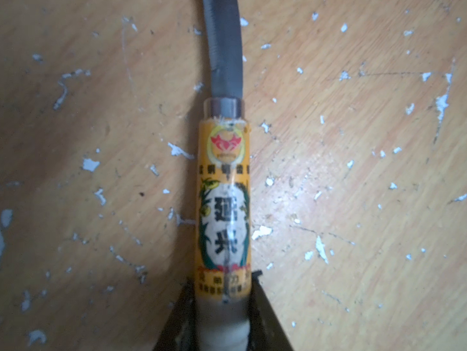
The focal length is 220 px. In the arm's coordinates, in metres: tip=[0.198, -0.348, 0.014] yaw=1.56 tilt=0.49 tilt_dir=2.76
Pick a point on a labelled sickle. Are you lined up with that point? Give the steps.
Labelled sickle: pixel (223, 209)
Going straight down, the gripper lands at: (218, 293)
Gap right in the picture ≈ -0.001 m
Gap up in the picture ≈ 0.037 m
Picture right, in the arm's axes = (cos(yaw), sin(yaw)) = (cos(1.56), sin(1.56)) = (0.011, 1.000)
Picture up, in the arm's axes = (-sin(yaw), cos(yaw)) = (-1.000, 0.011)
Move = gap right * picture right + gap up * picture up = -0.001 * (0.011, 1.000) + 0.037 * (-1.000, 0.011) = (-0.037, -0.001) m
New position = tip + move = (0.198, -0.348) + (-0.037, -0.001) = (0.161, -0.349) m
Length of the move = sqrt((-0.037)^2 + (-0.001)^2) = 0.037 m
Lined up (within 0.02 m)? 0.037 >= 0.02, so no
